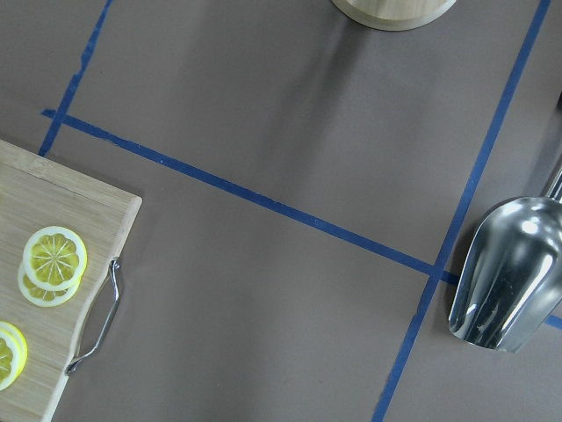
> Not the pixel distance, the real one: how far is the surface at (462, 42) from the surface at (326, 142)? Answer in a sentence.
The surface at (462, 42) and the surface at (326, 142) sit about 167 mm from each other.
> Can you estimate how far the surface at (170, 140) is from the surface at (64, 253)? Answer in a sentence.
Between the surface at (64, 253) and the surface at (170, 140), the distance is 144 mm.
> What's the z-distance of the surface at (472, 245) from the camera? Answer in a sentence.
The camera sees the surface at (472, 245) at a depth of 369 mm.
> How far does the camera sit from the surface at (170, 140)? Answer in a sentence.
The camera is separated from the surface at (170, 140) by 397 mm.
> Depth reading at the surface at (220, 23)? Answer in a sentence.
From where the picture was taken, the surface at (220, 23) is about 401 mm away.
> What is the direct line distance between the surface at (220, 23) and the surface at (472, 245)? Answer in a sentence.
As the crow flies, the surface at (220, 23) to the surface at (472, 245) is 321 mm.
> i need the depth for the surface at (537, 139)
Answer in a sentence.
Seen from the camera, the surface at (537, 139) lies at a depth of 394 mm.
